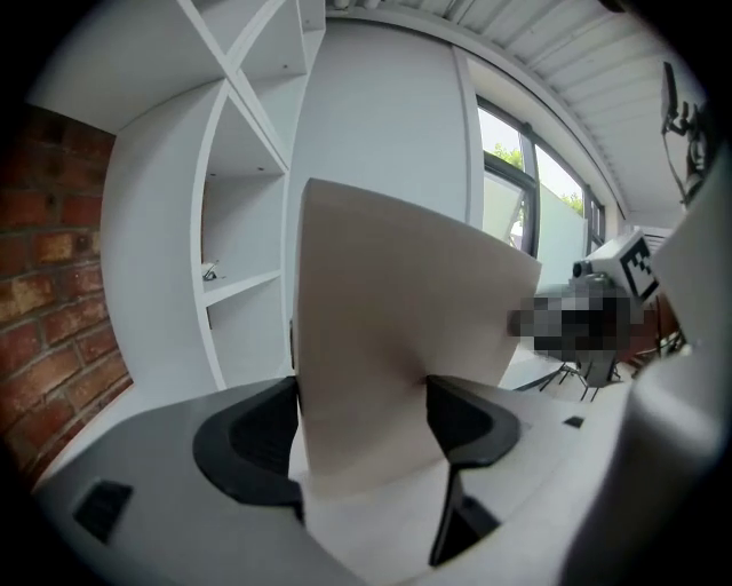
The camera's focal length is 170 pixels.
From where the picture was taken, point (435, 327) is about 9.7 centimeters away.
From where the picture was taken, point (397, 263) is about 8.1 centimeters away.
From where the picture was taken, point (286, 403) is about 8.8 centimeters away.
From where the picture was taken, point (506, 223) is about 129.4 centimeters away.
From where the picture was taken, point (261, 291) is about 39.4 centimeters away.
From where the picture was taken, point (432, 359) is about 10.3 centimeters away.
